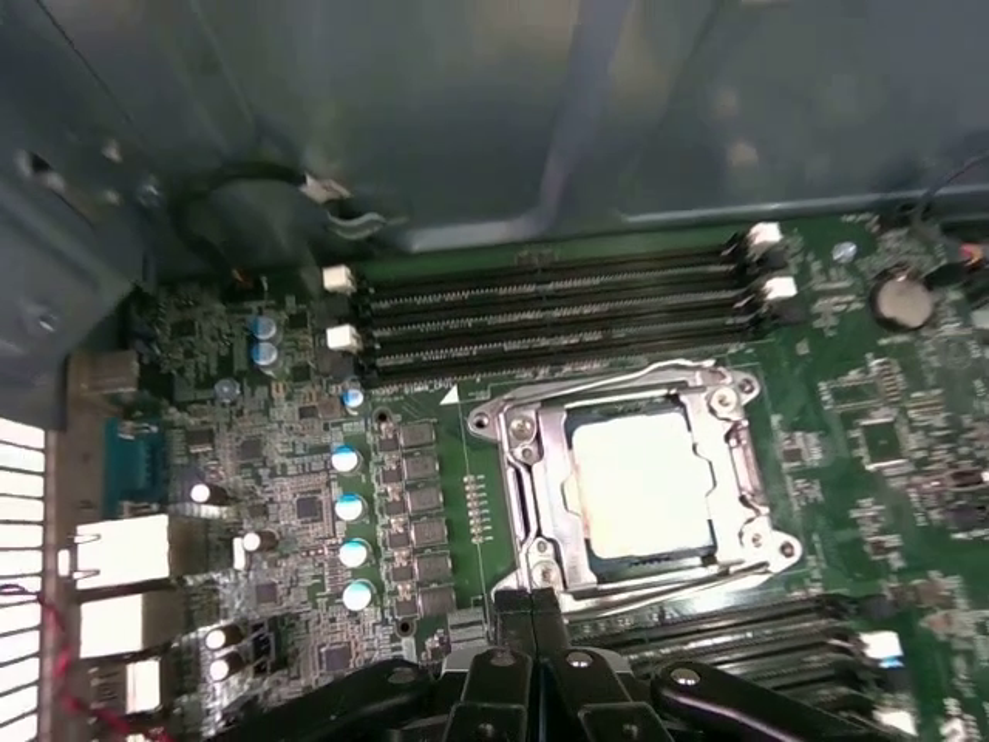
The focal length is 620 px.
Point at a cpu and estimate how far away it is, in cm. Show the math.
Pixel: (643, 484)
Endpoints: (634, 414), (649, 555)
Size in the image = √((649 − 634)² + (555 − 414)²) = 142 px
Physical size ≈ 4.5 cm
Depth = focal length × physical size / size in the image = 620 × 4.5 / 142 = 19.6 cm
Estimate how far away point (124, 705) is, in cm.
16.3
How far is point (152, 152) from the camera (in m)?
0.149
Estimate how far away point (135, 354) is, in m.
0.178
